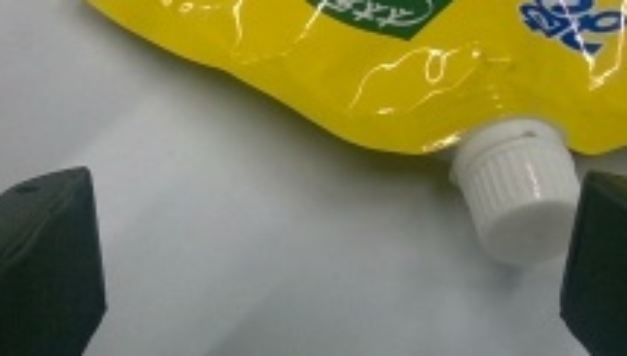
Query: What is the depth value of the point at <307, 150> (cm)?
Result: 14.8
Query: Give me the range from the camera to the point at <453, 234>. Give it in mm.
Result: 134
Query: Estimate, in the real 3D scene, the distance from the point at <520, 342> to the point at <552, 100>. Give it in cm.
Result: 5.2
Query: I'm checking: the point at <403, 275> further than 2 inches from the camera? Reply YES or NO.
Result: YES
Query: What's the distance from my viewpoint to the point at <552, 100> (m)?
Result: 0.138
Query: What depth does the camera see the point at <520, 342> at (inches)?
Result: 4.7
